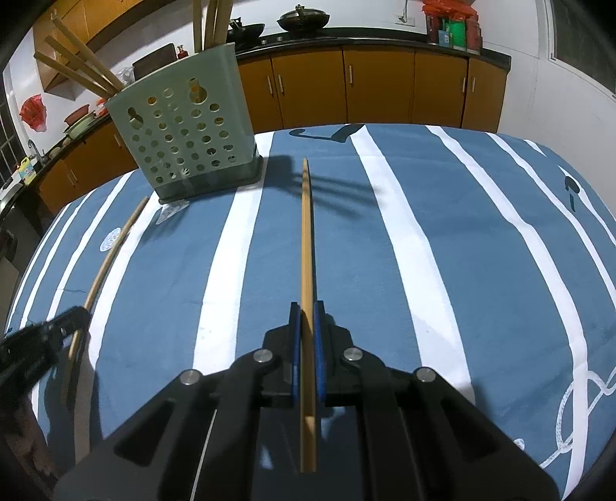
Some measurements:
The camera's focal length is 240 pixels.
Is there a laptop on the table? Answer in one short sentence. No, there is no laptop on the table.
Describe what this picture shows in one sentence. A black gripper has a long wooden stick between its fingers over a blue and white striped table, with a perforated grey-green container of sticks on it and kitchen counters with wooden cabinets behind.
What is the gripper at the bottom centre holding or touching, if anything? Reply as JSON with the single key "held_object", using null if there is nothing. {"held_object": "wooden stick"}
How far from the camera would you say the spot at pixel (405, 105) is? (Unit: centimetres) 114.5
